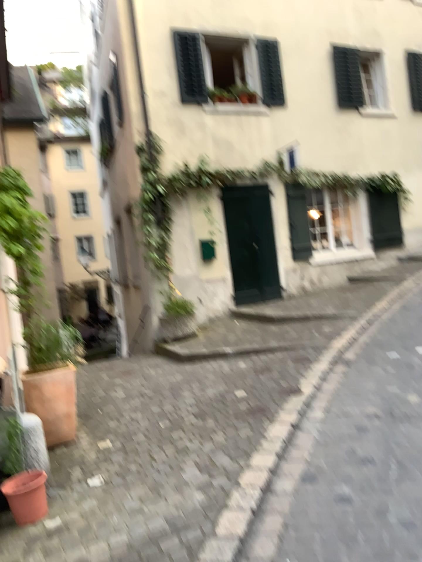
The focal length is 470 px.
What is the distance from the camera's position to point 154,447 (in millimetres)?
3527

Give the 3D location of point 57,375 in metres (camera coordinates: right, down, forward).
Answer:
(-1.28, 0.80, 3.92)

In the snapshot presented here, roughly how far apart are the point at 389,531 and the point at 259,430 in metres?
1.38

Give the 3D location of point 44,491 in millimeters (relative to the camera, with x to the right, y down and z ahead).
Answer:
(-1020, 1292, 2867)

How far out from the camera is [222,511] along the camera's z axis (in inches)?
98.1

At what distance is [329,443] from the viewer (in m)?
3.15

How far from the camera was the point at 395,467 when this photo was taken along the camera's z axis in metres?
2.73

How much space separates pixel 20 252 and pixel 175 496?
244 cm

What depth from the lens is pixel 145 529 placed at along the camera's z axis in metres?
2.47

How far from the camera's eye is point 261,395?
4.20 metres

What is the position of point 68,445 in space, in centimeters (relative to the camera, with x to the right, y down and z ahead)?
(-119, 137, 389)

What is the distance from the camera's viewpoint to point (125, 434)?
3.92 metres

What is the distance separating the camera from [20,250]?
401 cm

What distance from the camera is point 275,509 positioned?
8.22 feet

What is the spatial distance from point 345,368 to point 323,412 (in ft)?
3.37
